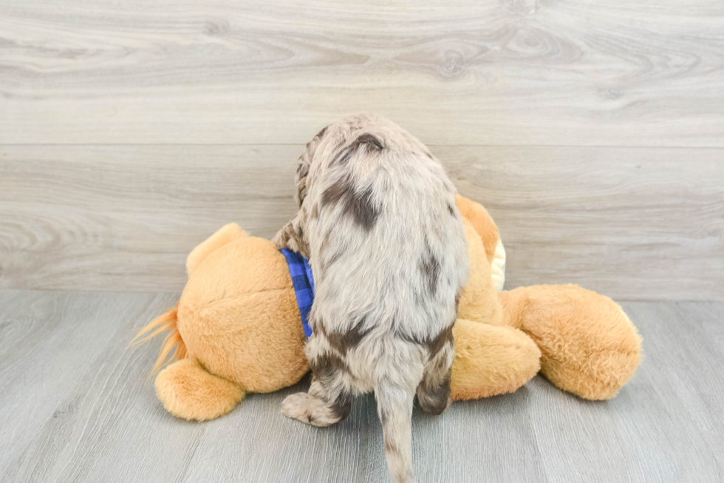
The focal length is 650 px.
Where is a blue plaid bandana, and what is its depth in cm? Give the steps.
Location: (301, 285)
Edge pixels: (293, 251), (309, 337)
Size in the image = sqrt((309 - 293)**2 + (337 - 251)**2) = 87 px
True size ~ 8.3 cm
Depth = focal length * true size / size in the image = 650 * 8.3 / 87 = 62.0 cm
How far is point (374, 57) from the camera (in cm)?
69.5
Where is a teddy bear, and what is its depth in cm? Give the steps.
Location: (271, 332)
Edge pixels: (145, 328), (637, 332)
Size in the image = sqrt((637 - 145)**2 + (332 - 328)**2) = 492 px
True size ~ 47.3 cm
Depth = focal length * true size / size in the image = 650 * 47.3 / 492 = 62.5 cm
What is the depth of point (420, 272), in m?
0.53
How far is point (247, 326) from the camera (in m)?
0.61
